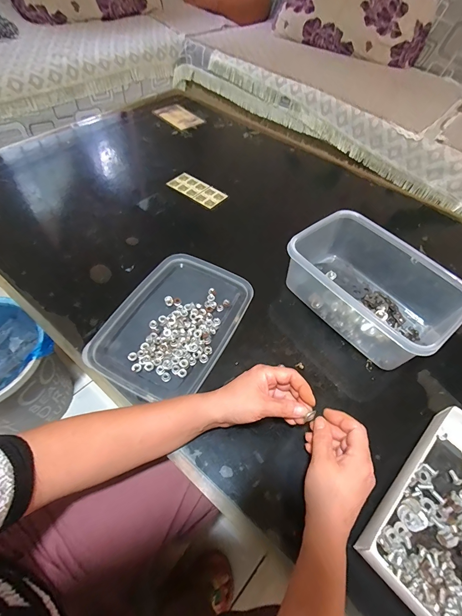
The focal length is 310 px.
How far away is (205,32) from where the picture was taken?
1.419m

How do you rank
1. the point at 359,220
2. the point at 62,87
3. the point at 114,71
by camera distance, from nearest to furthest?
the point at 359,220 → the point at 62,87 → the point at 114,71

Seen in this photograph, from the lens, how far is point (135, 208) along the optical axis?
61.3 cm

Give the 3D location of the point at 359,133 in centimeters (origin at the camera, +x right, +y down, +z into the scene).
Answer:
(45.9, -62.1, 110.1)

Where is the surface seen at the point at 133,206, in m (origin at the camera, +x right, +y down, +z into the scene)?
(-0.195, -0.202, 0.615)

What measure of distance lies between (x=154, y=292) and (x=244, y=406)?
24.0 cm

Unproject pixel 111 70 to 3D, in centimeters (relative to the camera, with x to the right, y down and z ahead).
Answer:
(-46.6, -92.4, 119.5)

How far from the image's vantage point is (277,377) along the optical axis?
1.203 feet

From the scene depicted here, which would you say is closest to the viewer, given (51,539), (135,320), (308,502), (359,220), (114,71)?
(308,502)

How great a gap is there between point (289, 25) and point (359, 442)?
1.770 meters

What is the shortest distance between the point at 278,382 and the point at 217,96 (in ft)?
4.968

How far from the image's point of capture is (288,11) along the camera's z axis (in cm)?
137.3

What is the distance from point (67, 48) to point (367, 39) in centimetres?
121.2

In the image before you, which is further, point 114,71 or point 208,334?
point 114,71

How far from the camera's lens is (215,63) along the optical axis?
1300 mm

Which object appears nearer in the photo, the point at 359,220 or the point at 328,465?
the point at 328,465

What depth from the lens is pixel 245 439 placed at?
1.252 feet

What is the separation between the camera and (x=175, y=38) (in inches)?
54.28

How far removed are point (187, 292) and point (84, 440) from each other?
0.839 ft

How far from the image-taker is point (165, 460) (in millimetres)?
404

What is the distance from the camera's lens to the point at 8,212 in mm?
580

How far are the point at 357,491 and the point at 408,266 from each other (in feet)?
1.293

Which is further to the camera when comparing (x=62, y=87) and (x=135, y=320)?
(x=62, y=87)
